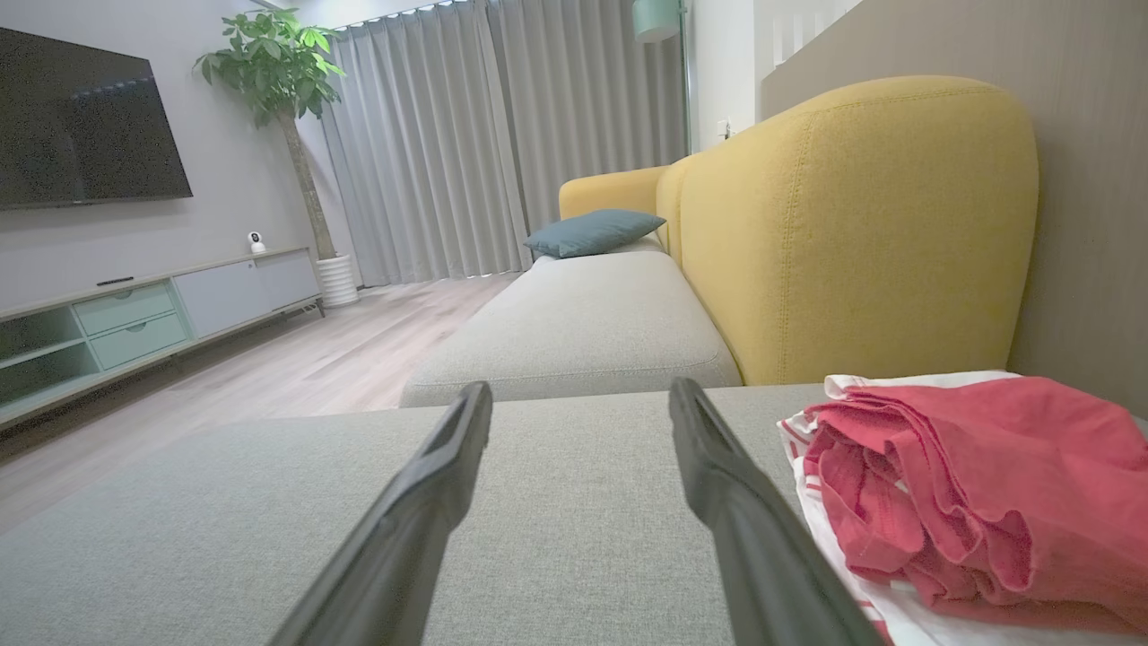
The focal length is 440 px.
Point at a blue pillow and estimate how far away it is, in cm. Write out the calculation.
Pixel: (604, 230)
Edges: (534, 250), (654, 216)
Size in pixels = sqrt((654 - 534)^2 + (250 - 216)^2) = 125 px
Physical size: about 51.3 cm
Depth = focal length * physical size / size in pixels = 440 * 51.3 / 125 = 180.6 cm
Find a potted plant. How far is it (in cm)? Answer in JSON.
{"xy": [273, 65], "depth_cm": 274.4}
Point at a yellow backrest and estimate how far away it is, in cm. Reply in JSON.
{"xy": [858, 216], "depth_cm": 49.4}
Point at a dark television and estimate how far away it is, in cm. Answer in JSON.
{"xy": [90, 153], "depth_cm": 190.7}
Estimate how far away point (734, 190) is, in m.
0.716
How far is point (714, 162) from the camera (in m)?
0.960
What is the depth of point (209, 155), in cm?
257.9
